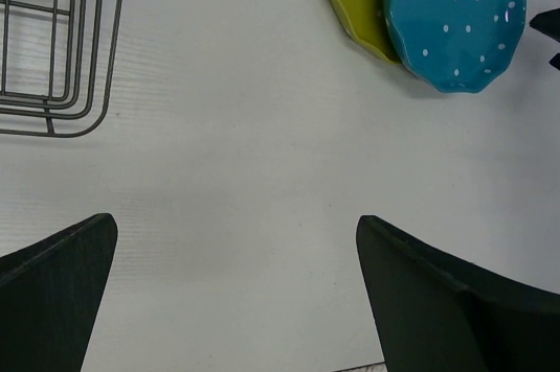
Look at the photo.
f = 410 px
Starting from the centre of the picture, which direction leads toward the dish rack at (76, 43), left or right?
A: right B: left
B: left
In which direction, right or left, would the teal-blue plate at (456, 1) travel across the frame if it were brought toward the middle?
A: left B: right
A: left
